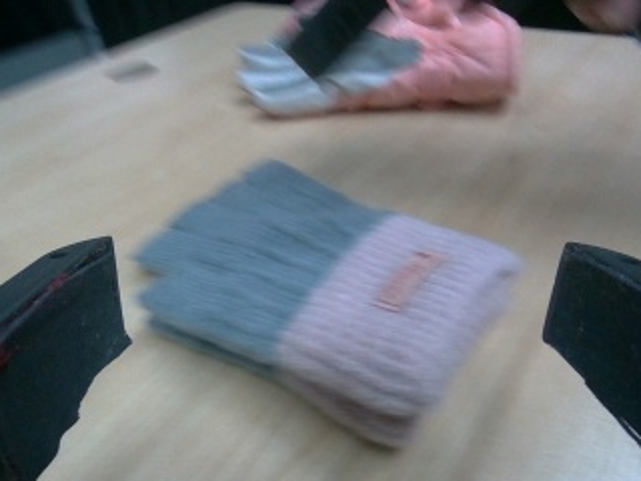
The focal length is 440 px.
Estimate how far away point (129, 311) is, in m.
0.192
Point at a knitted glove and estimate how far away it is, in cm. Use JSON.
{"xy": [417, 65], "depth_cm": 29.3}
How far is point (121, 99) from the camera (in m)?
0.375
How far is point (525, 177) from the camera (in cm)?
24.0
